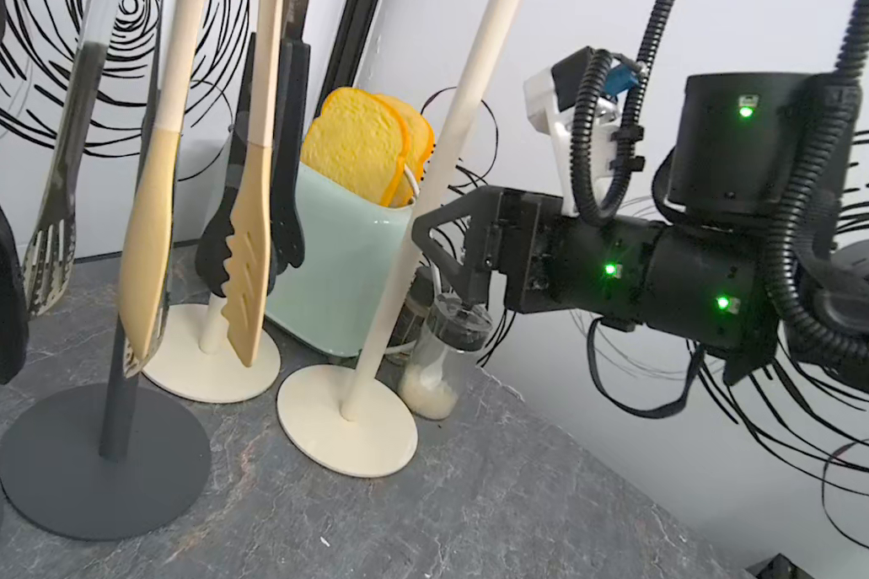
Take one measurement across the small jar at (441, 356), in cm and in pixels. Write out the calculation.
Actual size ≈ 6.2 cm
Edges: (415, 345), (473, 370)
Size in pixels = sqrt((473 - 415)^2 + (370 - 345)^2) = 63 px
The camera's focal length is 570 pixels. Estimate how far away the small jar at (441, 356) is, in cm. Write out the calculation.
Depth = focal length * actual size / size in pixels = 570 * 6.2 / 63 = 56.1 cm
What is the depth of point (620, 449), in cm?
68.2
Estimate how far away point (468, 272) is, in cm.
34.6
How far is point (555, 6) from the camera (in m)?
0.629
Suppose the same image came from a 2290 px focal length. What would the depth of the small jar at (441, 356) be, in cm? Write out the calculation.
Depth = focal length * actual size / size in pixels = 2290 * 6.2 / 63 = 225.4 cm
